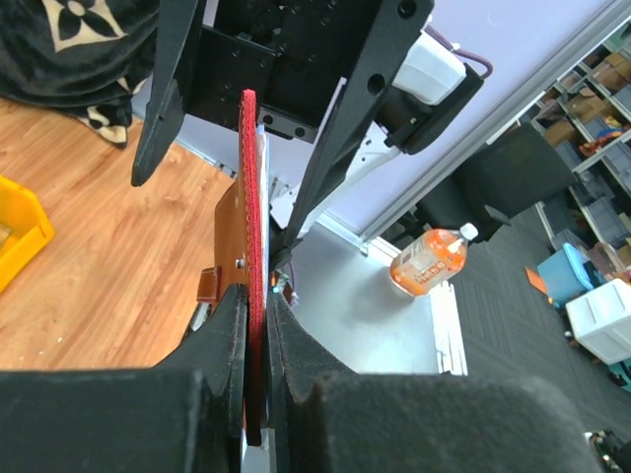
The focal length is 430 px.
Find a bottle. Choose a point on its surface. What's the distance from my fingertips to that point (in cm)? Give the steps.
Where the fingertips would meet: pixel (259, 294), depth ≈ 14.9 cm
Bottle: pixel (430, 261), depth ≈ 89.5 cm
Forward = object depth - fingertip depth = 89.5 - 14.9 = 74.6 cm
Right of the fingertips ≈ 35.6 cm
Down from the fingertips ≈ 2.5 cm
Straight-line distance = sqrt(forward^2 + right^2 + down^2) = sqrt(74.6^2 + 35.6^2 + 2.5^2) = 82.7 cm
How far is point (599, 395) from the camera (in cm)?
296.4
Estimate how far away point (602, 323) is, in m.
3.029
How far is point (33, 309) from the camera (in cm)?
52.4
